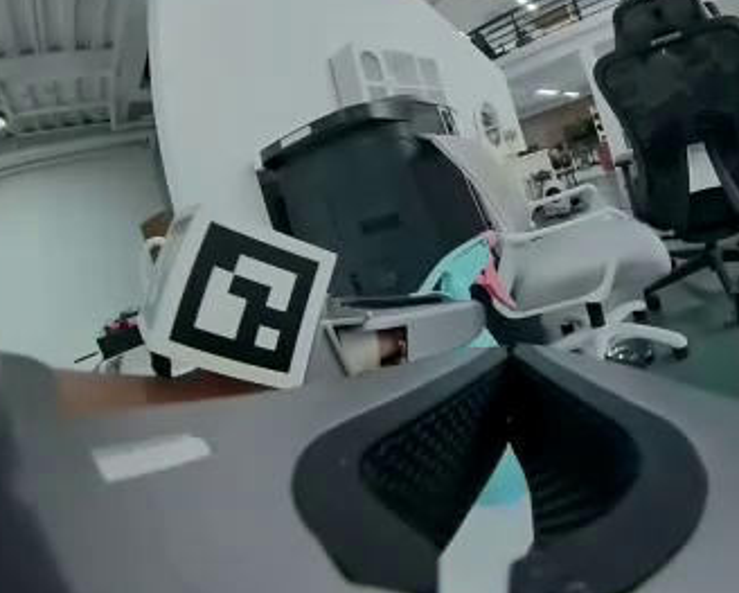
Find the distance between pixel (733, 330) and the camera.
(A) 10 cm
(B) 20 cm
(C) 69 cm
(D) 37 cm
Answer: C
Tell me how far into the scene pixel (683, 291) sits, measured from the camera.
(A) 101 cm
(B) 29 cm
(C) 54 cm
(D) 189 cm
Answer: A
Measure pixel (447, 131) to pixel (537, 30), straight line.
(A) 196 cm
(B) 575 cm
(C) 336 cm
(D) 114 cm
Answer: B
Checking: how far is pixel (629, 125) from my camera right now?
(A) 76 cm
(B) 122 cm
Answer: A
What's the depth of pixel (537, 30) in this frame?
(A) 3427 cm
(B) 845 cm
(C) 420 cm
(D) 1702 cm
Answer: C
What is the distance between the camera and pixel (661, 172)?
(A) 76 cm
(B) 141 cm
(C) 259 cm
Answer: A
